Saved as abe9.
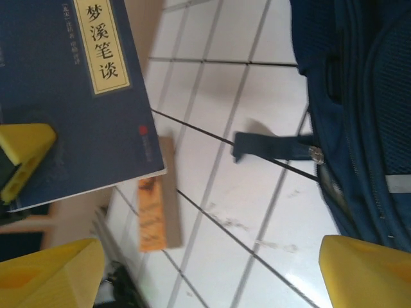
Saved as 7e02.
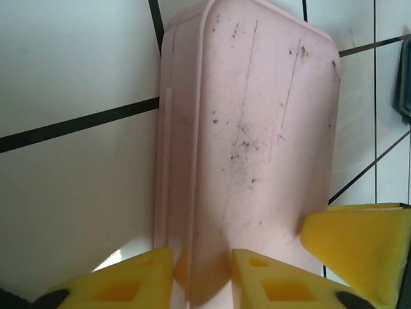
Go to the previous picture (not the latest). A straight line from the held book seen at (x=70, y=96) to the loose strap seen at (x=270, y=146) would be 19cm long.
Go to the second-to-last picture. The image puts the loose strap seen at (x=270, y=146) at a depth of 27cm.
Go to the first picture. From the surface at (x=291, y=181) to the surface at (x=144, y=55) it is 46cm.
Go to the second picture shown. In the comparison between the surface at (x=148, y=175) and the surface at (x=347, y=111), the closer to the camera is the surface at (x=148, y=175).
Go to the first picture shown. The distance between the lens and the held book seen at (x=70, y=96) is 21cm.
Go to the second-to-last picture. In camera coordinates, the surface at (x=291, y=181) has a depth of 25cm.
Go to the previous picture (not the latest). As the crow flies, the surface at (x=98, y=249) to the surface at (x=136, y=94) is 15cm.
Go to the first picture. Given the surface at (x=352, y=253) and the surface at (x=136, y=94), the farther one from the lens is the surface at (x=136, y=94).
